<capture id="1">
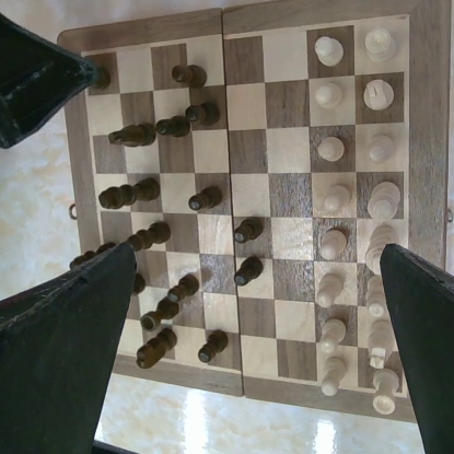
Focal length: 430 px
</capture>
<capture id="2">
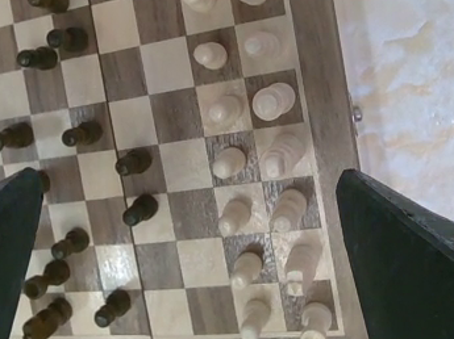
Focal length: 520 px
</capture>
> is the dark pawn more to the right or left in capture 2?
left
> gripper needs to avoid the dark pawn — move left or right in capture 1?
right
